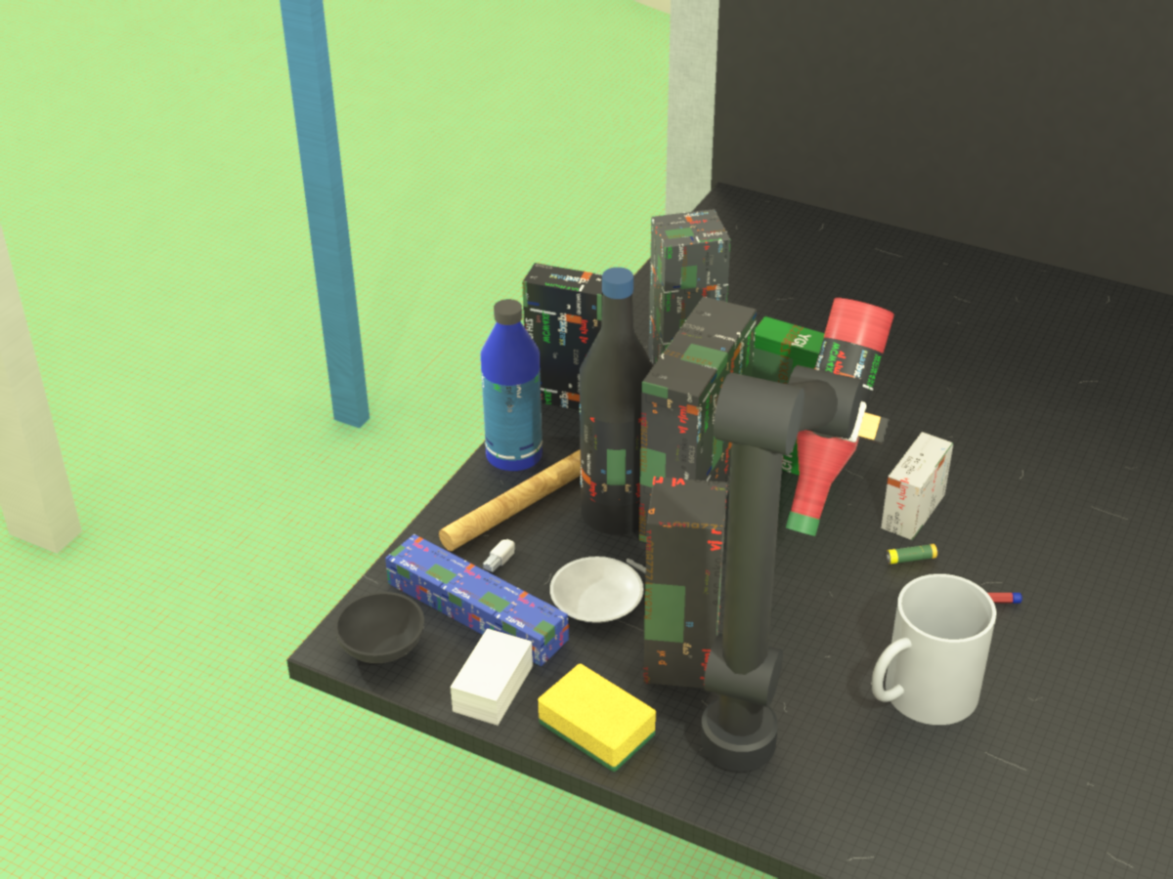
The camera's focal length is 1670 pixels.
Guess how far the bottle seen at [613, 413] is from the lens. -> Approx. 5.4 feet
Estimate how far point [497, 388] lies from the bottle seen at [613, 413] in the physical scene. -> Approx. 0.6 feet
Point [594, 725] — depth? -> Approx. 5.0 feet
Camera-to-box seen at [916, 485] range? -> Approx. 5.6 feet
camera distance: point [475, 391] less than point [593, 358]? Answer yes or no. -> No
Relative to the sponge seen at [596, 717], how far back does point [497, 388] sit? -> Approx. 0.8 feet
